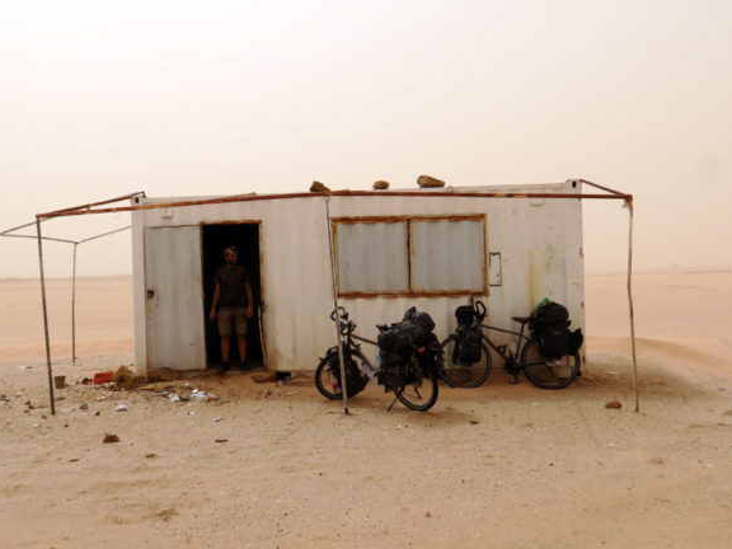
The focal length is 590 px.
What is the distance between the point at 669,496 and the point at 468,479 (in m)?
1.40

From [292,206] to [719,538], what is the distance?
6.45m

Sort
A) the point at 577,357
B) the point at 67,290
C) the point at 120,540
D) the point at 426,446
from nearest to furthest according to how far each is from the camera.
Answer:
the point at 120,540, the point at 426,446, the point at 577,357, the point at 67,290

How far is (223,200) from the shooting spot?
6080 millimetres

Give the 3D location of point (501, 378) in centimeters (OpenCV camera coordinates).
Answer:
(191, 146, 836)

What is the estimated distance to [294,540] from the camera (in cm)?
358

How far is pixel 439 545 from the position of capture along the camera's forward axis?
11.4ft

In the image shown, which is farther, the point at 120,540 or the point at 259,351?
the point at 259,351

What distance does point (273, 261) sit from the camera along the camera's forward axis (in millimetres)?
8562

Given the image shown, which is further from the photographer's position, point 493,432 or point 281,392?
point 281,392

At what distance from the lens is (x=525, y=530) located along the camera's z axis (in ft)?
12.0

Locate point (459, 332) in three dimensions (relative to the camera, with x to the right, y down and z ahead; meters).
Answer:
(1.27, 0.79, 8.05)

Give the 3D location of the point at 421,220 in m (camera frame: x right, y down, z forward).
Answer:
(0.78, -0.77, 8.41)

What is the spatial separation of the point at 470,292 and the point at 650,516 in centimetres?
469

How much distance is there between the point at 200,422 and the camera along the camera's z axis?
6.63 metres

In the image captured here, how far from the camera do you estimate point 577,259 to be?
26.9 ft

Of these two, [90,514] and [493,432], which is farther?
[493,432]

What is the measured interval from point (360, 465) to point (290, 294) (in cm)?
396

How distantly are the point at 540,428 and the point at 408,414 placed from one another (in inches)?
56.4

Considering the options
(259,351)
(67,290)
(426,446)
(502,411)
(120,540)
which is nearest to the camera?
(120,540)

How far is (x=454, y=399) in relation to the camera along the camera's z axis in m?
7.46

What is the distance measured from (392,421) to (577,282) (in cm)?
353

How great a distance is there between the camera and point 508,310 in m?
8.36
